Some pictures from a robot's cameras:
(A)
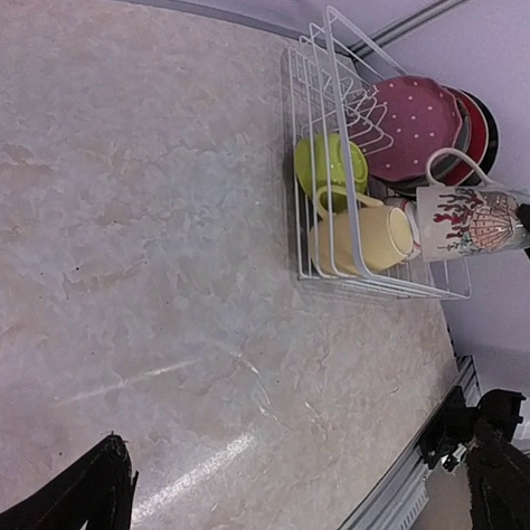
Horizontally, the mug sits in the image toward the right.
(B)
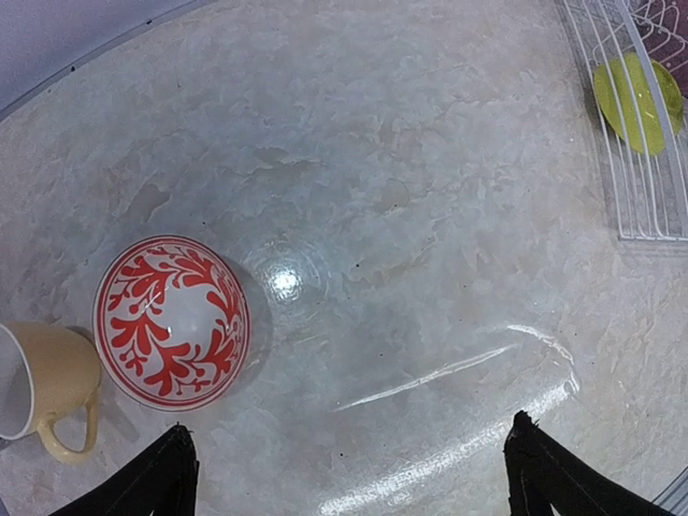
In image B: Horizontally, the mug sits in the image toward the left.
